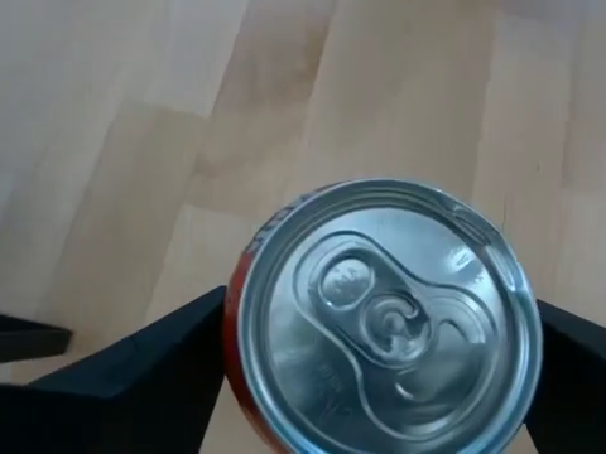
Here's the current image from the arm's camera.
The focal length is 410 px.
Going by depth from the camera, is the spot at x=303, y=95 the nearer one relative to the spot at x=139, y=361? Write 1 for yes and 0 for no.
0

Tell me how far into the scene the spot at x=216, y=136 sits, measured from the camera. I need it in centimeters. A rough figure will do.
21 centimetres.

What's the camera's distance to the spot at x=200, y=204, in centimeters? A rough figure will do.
20 centimetres.

